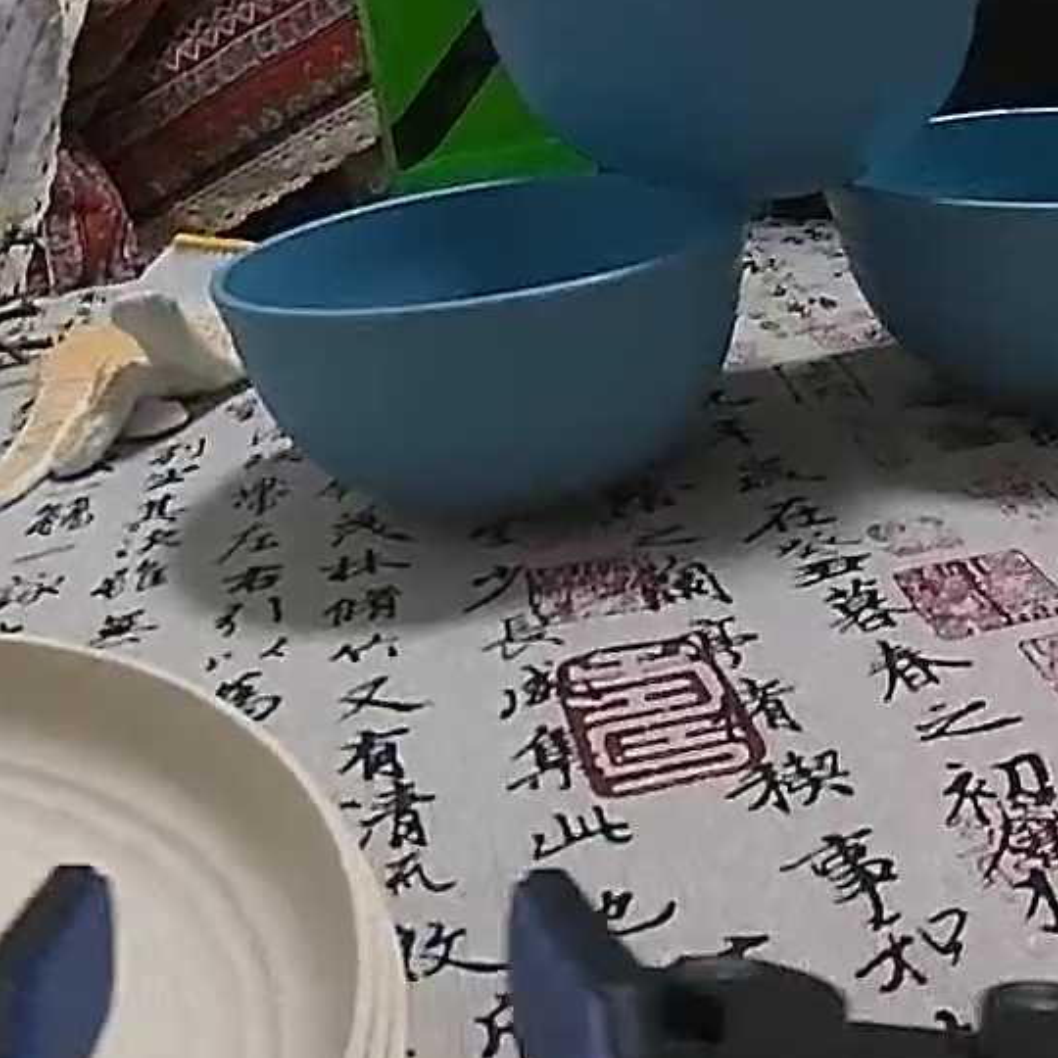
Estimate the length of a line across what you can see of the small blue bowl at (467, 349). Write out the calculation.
True size ≈ 12.5 cm
Edges: (260, 392), (735, 303)
Size in the image = √((735 − 260)² + (392 − 303)²) = 483 px
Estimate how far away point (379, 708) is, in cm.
31.9
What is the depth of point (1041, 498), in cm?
34.4
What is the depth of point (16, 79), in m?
1.074
